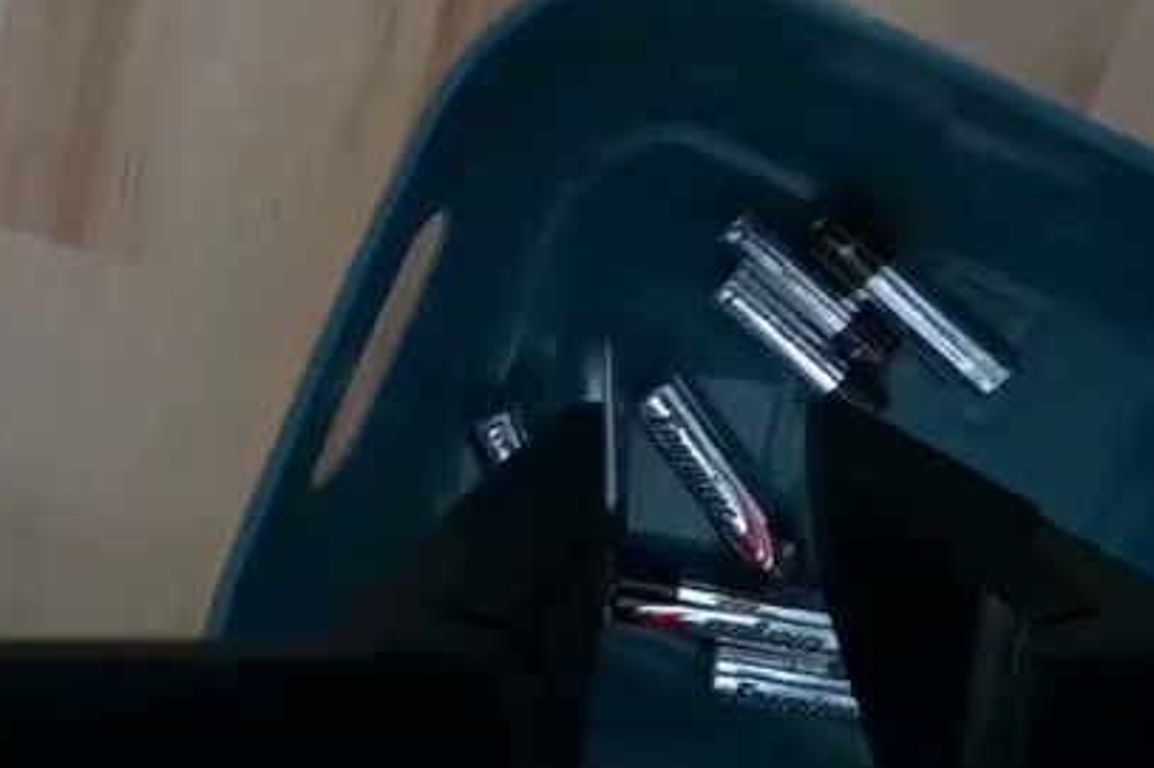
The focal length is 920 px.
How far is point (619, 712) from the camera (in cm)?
19.2
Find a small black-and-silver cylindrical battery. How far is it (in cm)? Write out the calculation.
Pixel: (837, 315)
Edge pixels: (725, 233), (890, 353)
Size in the image = √((890 − 725)² + (353 − 233)²) = 204 px
Physical size ≈ 4.3 cm
Distance = focal length × physical size / size in the image = 920 × 4.3 / 204 = 19.4 cm
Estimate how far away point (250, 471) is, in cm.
21.0
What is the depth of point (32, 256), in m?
0.21
